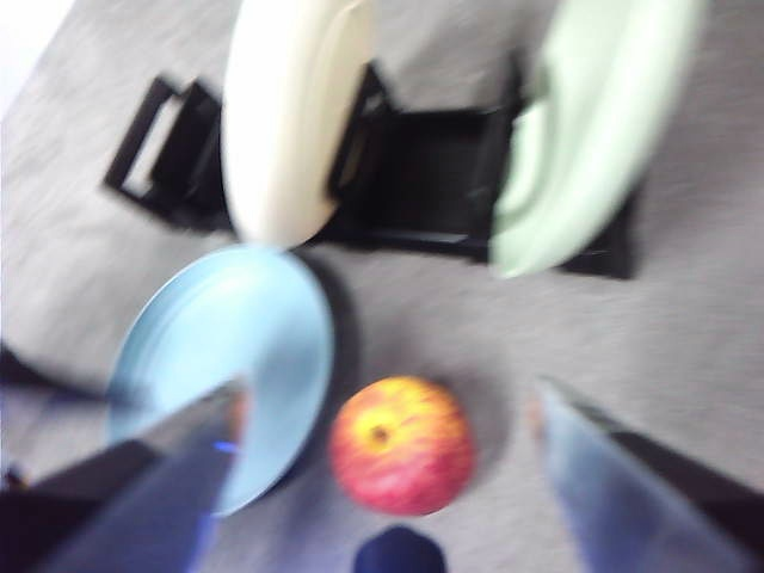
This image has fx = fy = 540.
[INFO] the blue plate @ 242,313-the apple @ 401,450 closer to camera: The apple.
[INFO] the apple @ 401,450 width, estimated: 8 centimeters.
